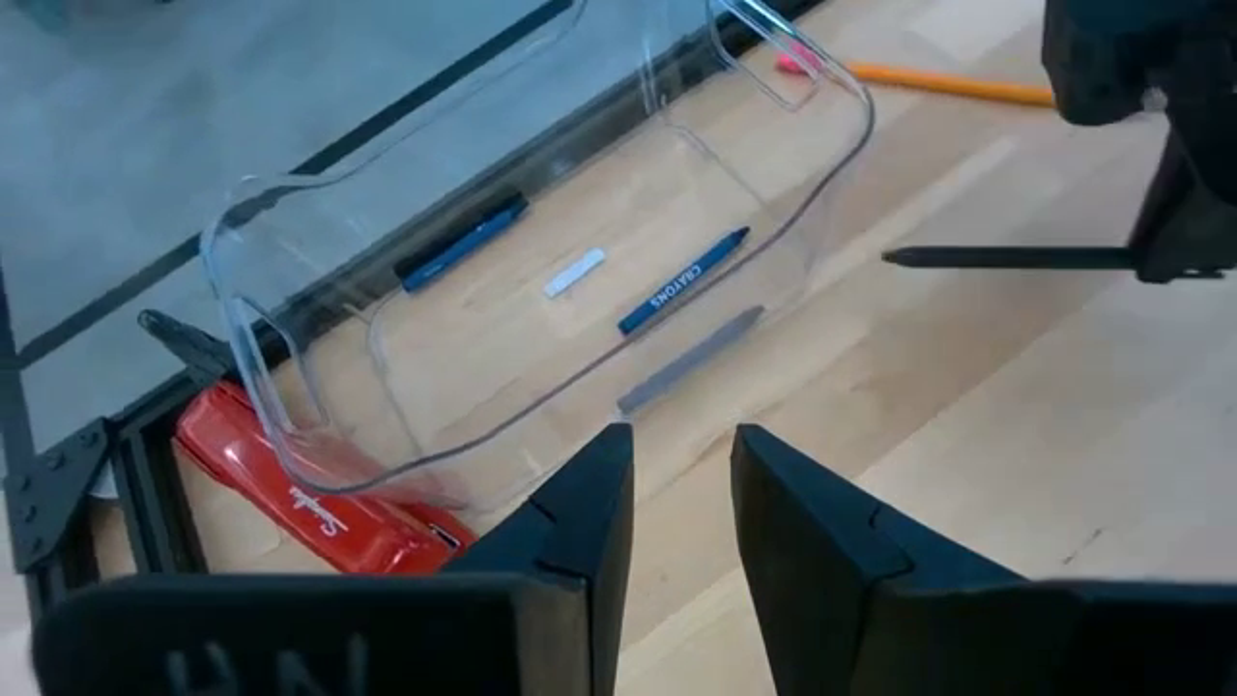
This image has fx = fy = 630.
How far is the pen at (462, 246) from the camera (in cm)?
37.4
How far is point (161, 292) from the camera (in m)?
1.532
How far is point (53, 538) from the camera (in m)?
0.313
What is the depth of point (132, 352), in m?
1.458
